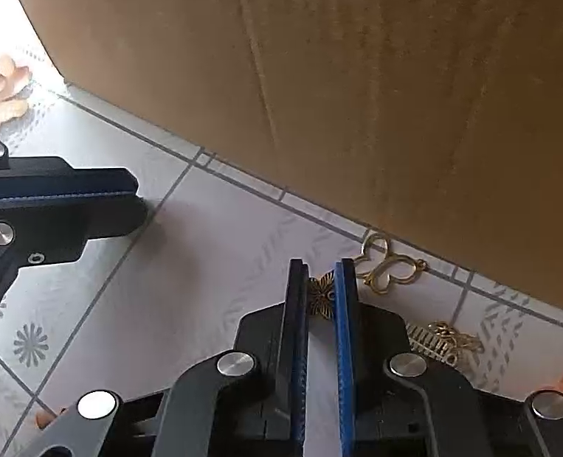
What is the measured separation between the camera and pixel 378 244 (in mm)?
149

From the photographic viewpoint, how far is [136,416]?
0.250 feet

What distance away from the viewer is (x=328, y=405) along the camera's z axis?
12.8cm

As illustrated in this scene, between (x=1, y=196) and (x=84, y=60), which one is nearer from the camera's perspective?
(x=1, y=196)

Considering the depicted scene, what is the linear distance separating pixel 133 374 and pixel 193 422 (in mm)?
78

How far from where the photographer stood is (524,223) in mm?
105

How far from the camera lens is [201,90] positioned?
136 millimetres

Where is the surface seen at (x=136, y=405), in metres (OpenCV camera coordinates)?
(-0.027, 0.033, 0.077)

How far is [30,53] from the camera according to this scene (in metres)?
0.214

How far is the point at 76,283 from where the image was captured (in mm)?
154

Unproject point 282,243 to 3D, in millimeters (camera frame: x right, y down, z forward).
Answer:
(0, 5, 153)

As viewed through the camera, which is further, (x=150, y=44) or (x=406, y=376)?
(x=150, y=44)

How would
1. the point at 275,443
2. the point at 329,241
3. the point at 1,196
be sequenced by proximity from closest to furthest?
1. the point at 275,443
2. the point at 1,196
3. the point at 329,241

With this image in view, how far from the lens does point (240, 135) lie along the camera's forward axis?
5.80 inches

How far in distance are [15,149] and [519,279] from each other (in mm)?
215

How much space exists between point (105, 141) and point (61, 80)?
5.5 cm

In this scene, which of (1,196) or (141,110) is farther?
(141,110)

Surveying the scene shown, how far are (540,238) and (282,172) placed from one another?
0.085 m

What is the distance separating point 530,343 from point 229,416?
10.4 centimetres

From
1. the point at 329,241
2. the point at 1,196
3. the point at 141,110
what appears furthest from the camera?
the point at 141,110

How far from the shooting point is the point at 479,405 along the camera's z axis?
0.070m

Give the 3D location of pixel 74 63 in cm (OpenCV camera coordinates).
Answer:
(-9.4, -6.9, 17.7)

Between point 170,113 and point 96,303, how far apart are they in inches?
2.94
